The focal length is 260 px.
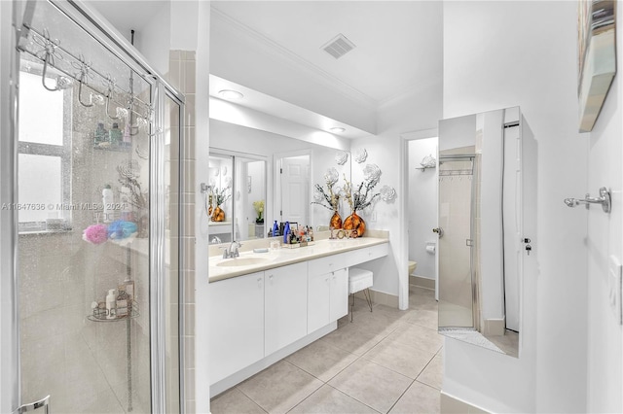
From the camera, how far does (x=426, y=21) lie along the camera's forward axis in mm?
2043

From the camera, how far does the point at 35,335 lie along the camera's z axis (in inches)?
24.7

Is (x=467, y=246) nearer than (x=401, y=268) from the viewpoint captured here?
Yes

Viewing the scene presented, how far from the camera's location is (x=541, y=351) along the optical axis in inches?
50.7

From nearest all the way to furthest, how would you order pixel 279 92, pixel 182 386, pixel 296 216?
pixel 182 386 < pixel 279 92 < pixel 296 216

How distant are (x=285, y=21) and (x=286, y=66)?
397mm

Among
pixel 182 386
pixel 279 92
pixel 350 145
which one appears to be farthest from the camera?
pixel 350 145

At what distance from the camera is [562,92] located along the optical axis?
1.23 m

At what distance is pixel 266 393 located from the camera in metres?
1.81

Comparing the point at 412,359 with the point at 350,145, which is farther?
the point at 350,145

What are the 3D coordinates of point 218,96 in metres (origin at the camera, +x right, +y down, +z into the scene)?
(-0.78, -0.93, 2.19)

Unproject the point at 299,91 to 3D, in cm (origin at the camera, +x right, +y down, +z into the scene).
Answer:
(-12, -109, 247)

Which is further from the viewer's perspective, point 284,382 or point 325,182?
point 325,182

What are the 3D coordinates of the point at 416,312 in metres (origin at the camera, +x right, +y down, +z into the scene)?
(1.30, 1.31, 3.24)

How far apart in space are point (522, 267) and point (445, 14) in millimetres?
1524

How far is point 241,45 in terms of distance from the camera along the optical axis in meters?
1.98

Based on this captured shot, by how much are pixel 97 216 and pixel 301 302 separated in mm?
1713

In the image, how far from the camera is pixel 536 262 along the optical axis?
131cm

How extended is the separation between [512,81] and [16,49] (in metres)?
1.88

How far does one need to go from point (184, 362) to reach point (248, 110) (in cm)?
208

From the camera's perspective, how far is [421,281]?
14.0 feet

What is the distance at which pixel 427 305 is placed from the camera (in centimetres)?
348

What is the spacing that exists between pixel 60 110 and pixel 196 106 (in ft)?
2.41
